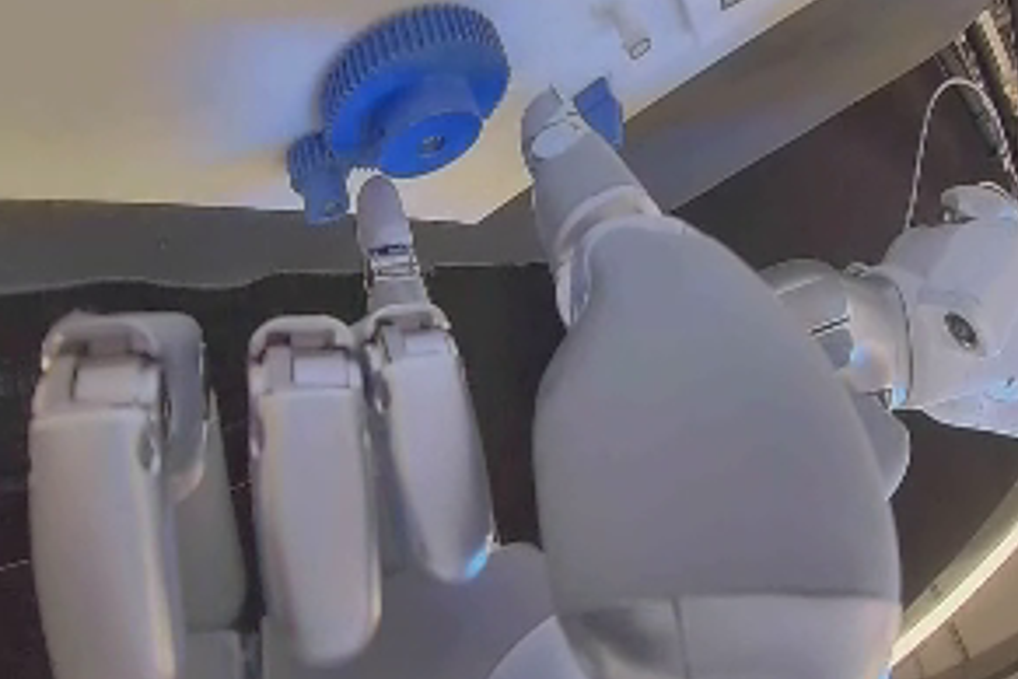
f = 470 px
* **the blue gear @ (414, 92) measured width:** 57 millimetres
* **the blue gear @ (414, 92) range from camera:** 126 millimetres
